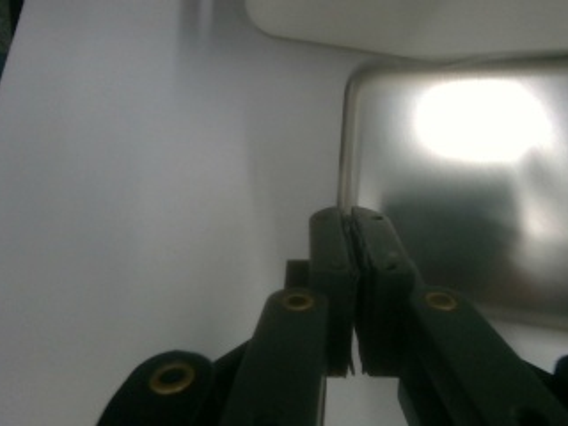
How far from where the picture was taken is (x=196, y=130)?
0.196 m

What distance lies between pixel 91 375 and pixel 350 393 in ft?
0.330

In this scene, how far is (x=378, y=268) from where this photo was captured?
0.070 metres

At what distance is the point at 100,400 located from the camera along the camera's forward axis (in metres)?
0.144

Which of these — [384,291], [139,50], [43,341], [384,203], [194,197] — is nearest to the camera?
[384,291]

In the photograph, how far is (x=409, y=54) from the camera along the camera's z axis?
9.25 inches

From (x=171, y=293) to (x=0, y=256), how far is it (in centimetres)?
6.7

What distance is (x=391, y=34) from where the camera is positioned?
221mm

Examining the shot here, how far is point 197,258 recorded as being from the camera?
0.561 ft

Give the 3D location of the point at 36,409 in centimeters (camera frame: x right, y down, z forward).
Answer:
(-8.6, 6.9, 14.0)

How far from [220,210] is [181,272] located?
0.033m

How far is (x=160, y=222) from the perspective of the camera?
0.572ft

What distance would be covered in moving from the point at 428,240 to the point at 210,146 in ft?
0.414

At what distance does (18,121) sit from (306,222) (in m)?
0.139

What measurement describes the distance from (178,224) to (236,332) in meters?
0.054

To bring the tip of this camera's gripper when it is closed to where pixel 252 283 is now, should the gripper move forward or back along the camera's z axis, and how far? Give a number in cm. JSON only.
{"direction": "forward", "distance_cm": 5.9}

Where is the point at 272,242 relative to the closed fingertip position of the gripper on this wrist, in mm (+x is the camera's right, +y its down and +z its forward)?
(-22, 7, 68)

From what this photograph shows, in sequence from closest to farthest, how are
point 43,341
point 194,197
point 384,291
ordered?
point 384,291 < point 43,341 < point 194,197

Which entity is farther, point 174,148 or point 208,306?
point 174,148

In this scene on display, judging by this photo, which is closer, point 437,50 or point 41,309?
point 41,309

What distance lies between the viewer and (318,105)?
0.216 meters

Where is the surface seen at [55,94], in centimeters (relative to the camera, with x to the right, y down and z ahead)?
(-10.9, -5.6, 19.1)

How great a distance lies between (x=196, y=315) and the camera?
0.530ft

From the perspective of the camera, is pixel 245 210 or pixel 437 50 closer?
pixel 245 210

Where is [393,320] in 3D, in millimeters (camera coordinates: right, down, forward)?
(21, 20, 72)

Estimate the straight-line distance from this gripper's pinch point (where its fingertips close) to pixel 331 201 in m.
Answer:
0.084

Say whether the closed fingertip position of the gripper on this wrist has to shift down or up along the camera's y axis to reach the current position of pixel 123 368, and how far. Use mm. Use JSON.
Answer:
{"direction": "down", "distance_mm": 52}
